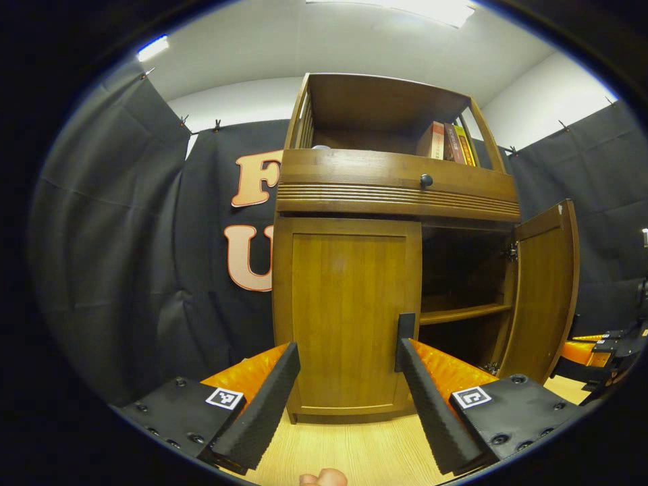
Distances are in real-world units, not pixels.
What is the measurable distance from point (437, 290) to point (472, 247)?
0.23 metres

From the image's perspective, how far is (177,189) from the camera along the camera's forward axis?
2.795 feet

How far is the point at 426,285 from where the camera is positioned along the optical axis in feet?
2.30

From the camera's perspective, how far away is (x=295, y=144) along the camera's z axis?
0.55 metres

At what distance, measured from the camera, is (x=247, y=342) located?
935 millimetres

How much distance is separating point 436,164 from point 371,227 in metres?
0.23

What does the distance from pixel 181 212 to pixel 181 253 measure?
21.9 centimetres

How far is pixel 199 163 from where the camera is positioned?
968 millimetres

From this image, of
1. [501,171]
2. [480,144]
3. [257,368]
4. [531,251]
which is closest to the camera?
[257,368]

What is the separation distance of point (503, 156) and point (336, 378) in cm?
147.4

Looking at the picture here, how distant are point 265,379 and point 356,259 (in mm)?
318

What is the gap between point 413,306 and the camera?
38.4 centimetres

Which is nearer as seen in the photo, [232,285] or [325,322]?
[325,322]

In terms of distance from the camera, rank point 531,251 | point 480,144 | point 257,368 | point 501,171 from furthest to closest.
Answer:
1. point 480,144
2. point 501,171
3. point 531,251
4. point 257,368

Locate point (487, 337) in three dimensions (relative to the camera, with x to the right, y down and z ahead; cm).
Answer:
(46.3, 31.3, 43.5)

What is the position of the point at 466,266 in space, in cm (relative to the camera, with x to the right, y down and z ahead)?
(47.5, 8.9, 60.9)

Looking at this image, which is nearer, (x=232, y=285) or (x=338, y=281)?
(x=338, y=281)

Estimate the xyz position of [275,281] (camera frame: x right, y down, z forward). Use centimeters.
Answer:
(-9.0, 8.1, 38.6)

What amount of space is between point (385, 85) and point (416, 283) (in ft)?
2.46

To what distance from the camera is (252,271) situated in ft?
3.06

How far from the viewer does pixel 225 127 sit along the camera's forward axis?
3.499ft

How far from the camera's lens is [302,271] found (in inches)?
15.36
